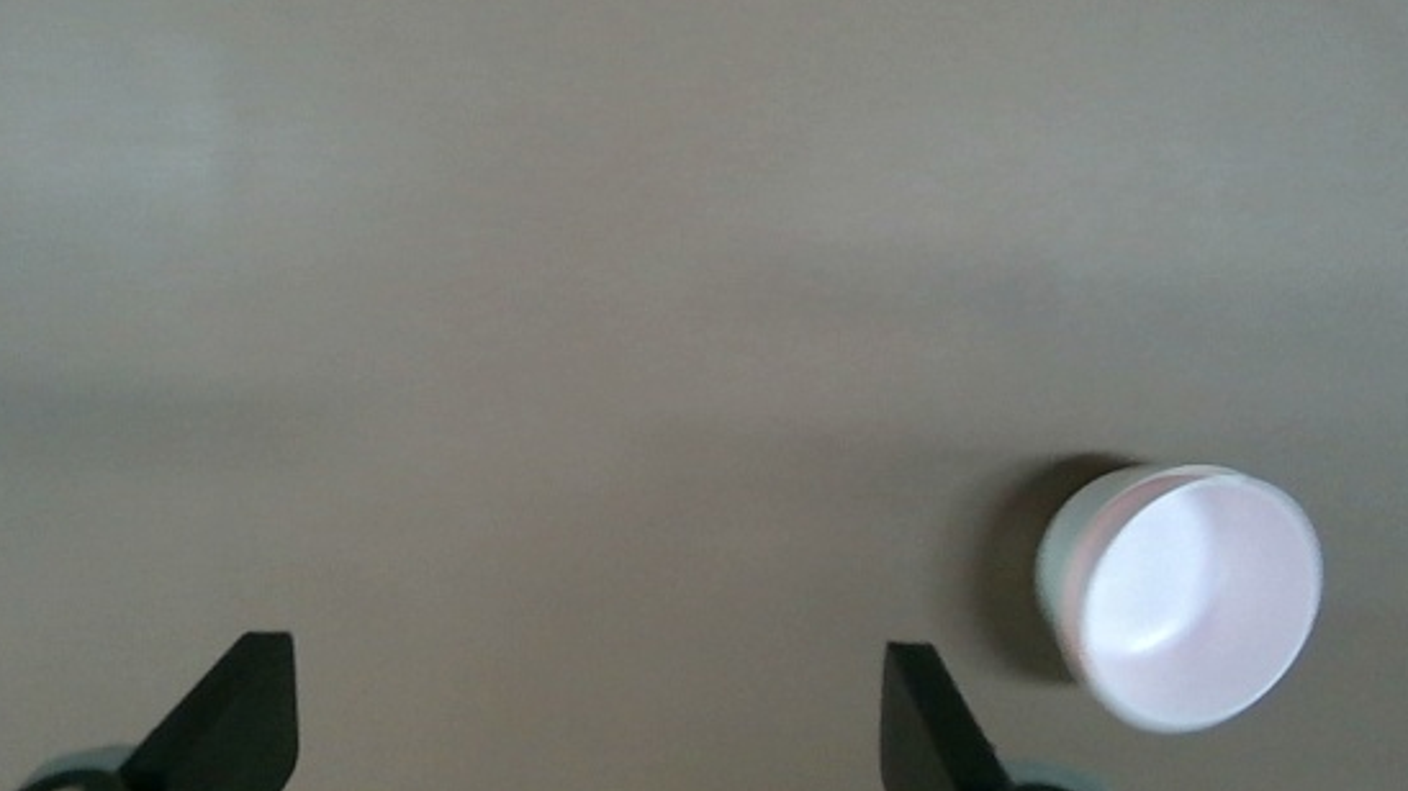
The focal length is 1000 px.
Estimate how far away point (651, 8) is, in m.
0.446
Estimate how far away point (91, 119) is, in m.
0.431
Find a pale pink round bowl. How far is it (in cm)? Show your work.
Position in the image: (1180, 594)
Edge pixels: (1039, 599), (1321, 599)
Size in the image = 1321 − 1039 = 282 px
Physical size ≈ 13.3 cm
Depth = focal length × physical size ÷ size in the image = 1000 × 13.3 ÷ 282 = 47.2 cm
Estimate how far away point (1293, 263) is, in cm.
48.3
